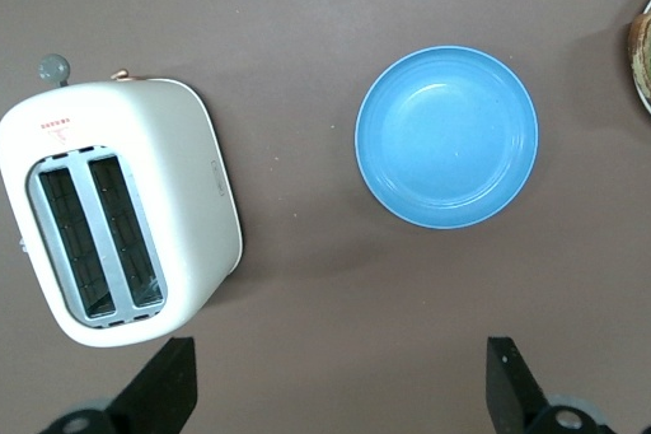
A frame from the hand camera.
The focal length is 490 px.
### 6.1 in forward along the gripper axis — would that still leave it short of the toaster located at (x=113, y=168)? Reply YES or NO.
YES

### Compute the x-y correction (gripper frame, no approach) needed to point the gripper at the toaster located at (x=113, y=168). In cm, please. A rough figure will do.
To center the toaster located at (x=113, y=168) on the tool axis, the gripper moves 21 cm left and 3 cm up.

